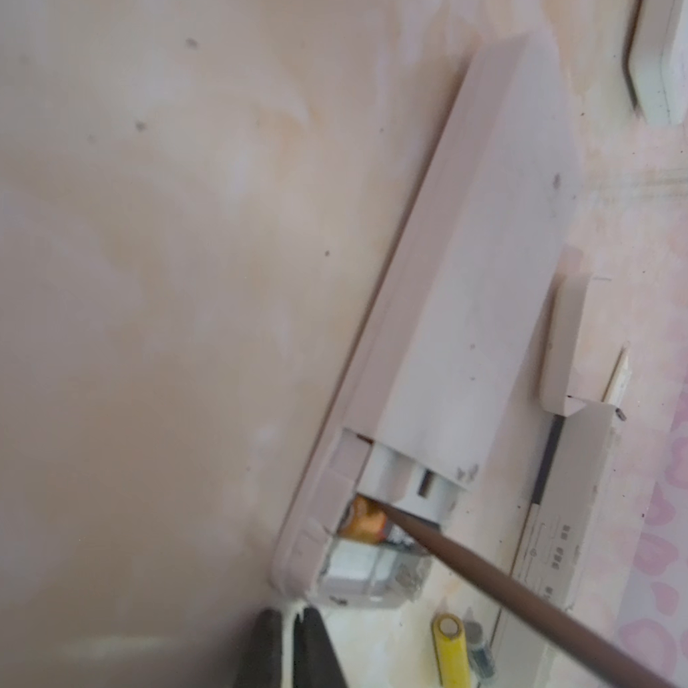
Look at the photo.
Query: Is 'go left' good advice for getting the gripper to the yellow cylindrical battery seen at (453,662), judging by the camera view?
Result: no
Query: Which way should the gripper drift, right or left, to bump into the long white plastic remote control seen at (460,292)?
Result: right
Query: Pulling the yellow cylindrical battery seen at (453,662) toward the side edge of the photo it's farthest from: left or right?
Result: left
